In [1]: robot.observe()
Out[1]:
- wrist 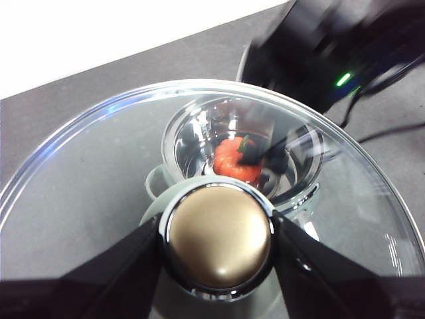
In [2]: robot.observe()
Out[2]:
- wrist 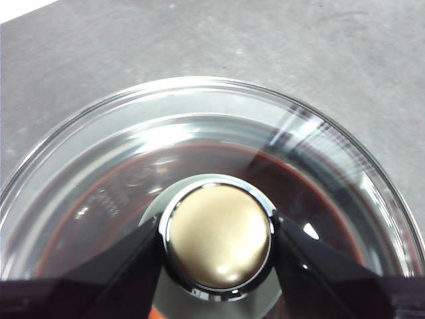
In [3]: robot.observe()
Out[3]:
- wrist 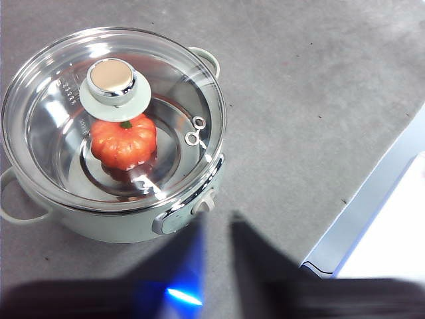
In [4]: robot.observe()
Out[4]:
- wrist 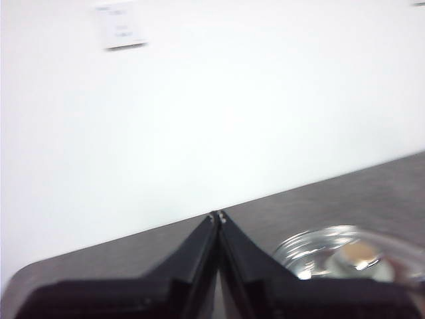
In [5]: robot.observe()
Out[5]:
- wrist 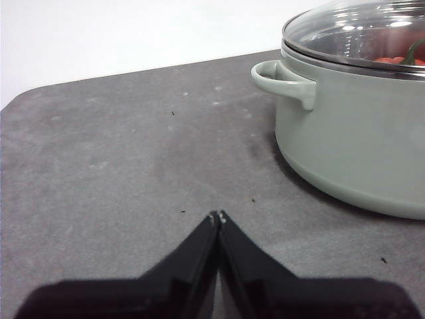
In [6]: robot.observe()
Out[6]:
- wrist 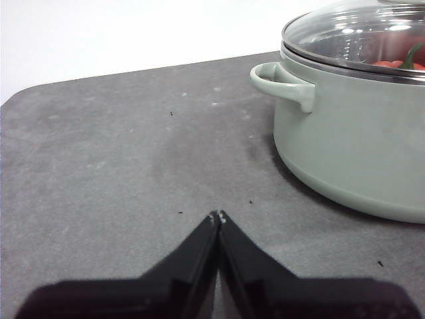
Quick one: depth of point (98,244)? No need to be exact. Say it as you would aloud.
two hundred eighty-five millimetres
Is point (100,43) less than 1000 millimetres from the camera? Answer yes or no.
yes
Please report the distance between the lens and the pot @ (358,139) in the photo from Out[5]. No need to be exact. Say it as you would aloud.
two hundred thirty-three millimetres
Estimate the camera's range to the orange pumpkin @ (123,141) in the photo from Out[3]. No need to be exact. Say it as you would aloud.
three hundred sixty-four millimetres
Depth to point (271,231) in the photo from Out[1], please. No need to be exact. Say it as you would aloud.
one hundred fifteen millimetres
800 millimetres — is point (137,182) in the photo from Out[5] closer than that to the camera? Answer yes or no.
yes
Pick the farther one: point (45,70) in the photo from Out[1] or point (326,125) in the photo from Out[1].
point (45,70) in the photo from Out[1]
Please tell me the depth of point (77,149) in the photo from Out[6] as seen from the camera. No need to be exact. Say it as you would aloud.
four hundred thirty-seven millimetres
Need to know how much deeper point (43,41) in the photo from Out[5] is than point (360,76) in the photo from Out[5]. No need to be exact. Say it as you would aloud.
four hundred forty-seven millimetres
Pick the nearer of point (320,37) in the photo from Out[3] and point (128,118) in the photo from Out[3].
point (128,118) in the photo from Out[3]
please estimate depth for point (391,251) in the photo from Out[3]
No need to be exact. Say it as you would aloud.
four hundred fifty-seven millimetres
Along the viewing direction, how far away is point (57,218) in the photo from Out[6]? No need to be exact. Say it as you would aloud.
three hundred eighteen millimetres
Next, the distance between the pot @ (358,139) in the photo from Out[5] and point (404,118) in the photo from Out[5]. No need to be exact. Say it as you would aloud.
thirty-five millimetres
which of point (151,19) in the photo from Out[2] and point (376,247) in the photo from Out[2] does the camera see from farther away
point (151,19) in the photo from Out[2]
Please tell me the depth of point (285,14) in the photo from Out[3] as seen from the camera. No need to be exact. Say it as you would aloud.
six hundred sixty-six millimetres
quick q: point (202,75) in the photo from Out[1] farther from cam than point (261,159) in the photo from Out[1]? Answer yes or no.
yes
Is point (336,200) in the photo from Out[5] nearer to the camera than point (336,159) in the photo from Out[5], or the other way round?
point (336,159) in the photo from Out[5]
